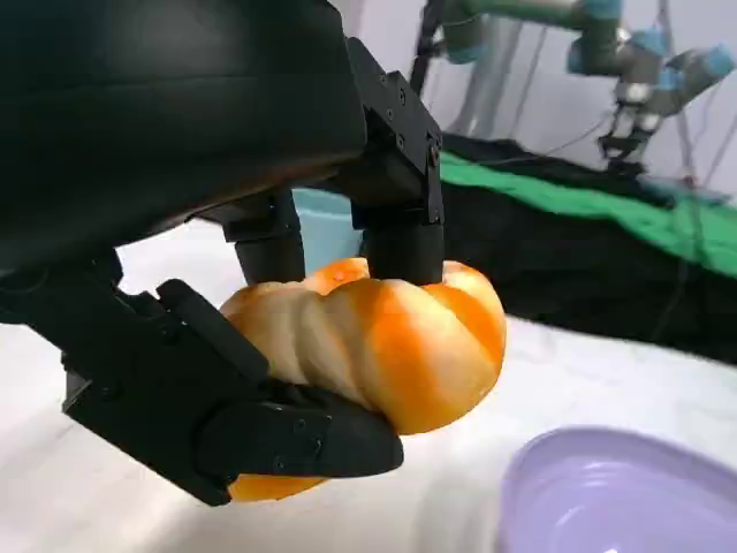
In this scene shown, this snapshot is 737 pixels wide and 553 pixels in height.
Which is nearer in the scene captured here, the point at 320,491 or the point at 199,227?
the point at 320,491

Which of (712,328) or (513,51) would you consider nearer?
(712,328)

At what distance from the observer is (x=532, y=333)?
1.459ft

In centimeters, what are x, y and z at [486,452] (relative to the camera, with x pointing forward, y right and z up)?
(26.0, 6.4, -10.1)

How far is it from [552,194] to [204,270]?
54.6 cm

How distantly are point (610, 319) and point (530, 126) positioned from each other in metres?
1.427

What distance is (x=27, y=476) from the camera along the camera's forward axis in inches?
7.17

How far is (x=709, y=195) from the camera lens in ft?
4.331

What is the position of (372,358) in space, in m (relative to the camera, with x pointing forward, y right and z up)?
(0.107, 0.000, -0.019)

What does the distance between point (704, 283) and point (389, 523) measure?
62.8 centimetres

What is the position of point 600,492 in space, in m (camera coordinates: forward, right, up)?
(0.235, 0.118, -0.113)

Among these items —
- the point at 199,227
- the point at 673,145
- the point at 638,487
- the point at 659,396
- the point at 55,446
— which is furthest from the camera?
the point at 673,145

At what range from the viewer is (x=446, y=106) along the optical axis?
6.028 ft

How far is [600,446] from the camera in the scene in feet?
0.825

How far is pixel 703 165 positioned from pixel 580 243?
138.3 cm

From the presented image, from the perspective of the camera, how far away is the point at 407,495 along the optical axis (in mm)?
217

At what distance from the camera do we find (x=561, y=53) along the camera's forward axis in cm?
173.7

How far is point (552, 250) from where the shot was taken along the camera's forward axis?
24.90 inches

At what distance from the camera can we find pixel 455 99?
5.995ft

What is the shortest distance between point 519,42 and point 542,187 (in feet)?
4.189

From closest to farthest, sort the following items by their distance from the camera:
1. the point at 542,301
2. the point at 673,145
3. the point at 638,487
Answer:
the point at 638,487, the point at 542,301, the point at 673,145

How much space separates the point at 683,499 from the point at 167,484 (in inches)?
10.39

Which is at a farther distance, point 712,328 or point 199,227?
point 712,328
